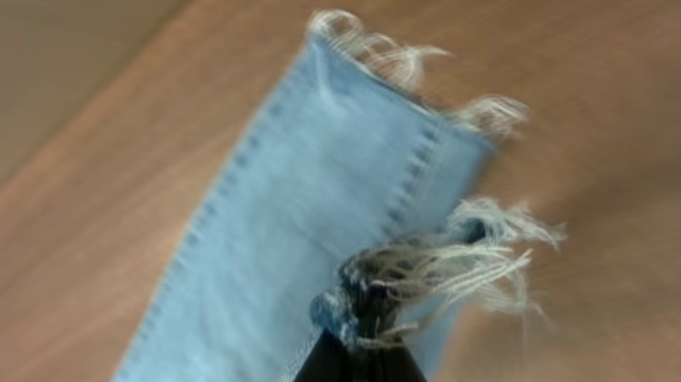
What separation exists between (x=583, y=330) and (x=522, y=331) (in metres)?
0.026

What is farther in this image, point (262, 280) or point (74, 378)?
point (74, 378)

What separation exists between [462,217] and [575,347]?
0.253 feet

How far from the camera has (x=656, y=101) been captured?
0.170 m

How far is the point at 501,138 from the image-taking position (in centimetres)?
20.2

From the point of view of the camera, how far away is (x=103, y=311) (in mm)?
368

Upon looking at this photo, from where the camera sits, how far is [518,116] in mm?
198

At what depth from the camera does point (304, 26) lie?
0.839 feet

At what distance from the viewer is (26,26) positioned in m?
0.268

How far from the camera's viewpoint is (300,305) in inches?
10.45

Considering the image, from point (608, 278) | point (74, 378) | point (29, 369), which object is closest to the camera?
point (608, 278)

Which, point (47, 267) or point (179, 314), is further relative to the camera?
point (47, 267)

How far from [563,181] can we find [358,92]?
116 mm

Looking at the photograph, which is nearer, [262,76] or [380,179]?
[380,179]

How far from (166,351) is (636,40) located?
1.163 feet

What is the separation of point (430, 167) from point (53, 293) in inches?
15.04

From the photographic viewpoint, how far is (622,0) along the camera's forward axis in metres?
0.174

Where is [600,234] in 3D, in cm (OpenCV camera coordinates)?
(11.5, 1.9, 18.3)

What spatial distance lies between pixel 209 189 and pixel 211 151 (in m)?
0.026

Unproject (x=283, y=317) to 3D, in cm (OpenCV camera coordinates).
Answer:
(-3.6, 8.0, 27.2)

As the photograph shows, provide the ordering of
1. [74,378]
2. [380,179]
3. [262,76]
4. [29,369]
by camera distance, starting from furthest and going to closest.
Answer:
1. [29,369]
2. [74,378]
3. [262,76]
4. [380,179]

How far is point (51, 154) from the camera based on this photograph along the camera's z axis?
15.77 inches

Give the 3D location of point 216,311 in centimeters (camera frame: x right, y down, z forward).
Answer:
(-8.6, 8.4, 30.2)
